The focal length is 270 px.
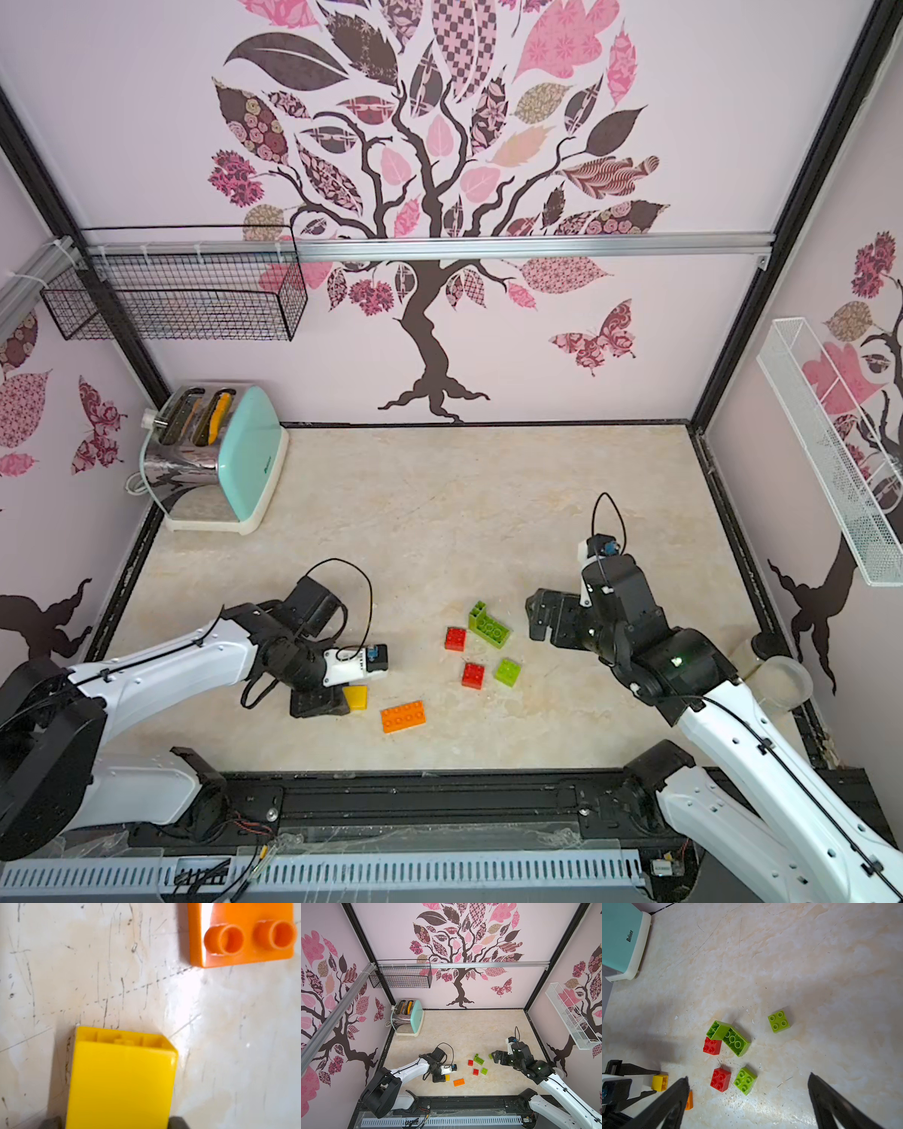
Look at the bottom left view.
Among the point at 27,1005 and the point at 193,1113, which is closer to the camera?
the point at 27,1005

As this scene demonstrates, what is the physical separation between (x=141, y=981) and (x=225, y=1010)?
3.3 cm

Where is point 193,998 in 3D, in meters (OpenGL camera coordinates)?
(0.014, 0.006, -0.101)

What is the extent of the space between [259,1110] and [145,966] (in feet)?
0.227

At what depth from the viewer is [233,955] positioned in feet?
0.281

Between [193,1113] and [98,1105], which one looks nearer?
[98,1105]

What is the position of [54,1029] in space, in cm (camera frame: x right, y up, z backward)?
(-3.3, -0.4, -9.1)

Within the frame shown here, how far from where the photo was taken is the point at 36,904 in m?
0.081

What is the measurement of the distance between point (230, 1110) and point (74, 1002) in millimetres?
71

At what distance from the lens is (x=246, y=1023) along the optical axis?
10.8 centimetres

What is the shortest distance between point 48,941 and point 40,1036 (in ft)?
0.100

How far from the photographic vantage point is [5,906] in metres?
0.078

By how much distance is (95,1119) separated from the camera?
0.084 meters

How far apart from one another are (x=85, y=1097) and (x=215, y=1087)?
0.052 metres

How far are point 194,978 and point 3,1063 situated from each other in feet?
0.234

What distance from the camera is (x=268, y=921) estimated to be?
0.088 m

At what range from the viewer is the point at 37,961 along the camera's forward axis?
85 mm

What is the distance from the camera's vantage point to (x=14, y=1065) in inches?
3.57

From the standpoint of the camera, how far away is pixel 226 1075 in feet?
0.365

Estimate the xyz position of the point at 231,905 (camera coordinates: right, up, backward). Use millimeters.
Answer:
(25, 32, -86)
